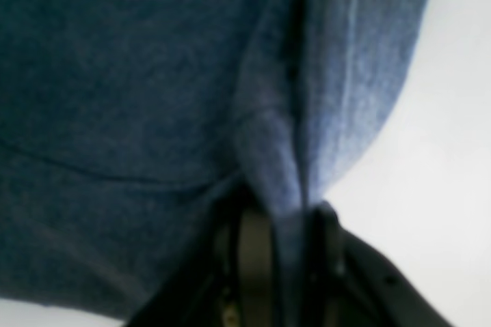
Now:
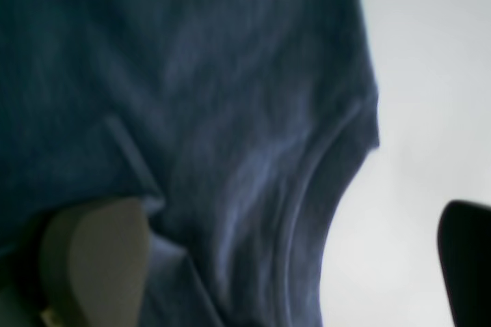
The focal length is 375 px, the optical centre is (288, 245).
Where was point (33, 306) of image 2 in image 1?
on the gripper
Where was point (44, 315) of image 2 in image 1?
on the gripper
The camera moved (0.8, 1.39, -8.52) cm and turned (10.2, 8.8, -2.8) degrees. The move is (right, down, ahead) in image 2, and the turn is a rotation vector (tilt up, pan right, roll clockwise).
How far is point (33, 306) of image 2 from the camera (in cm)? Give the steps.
In image 1: it moves with the camera, so can't triangulate
Depth ~ 6.5 cm
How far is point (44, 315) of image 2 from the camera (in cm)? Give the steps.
In image 1: it moves with the camera, so can't triangulate
Depth ~ 6.7 cm
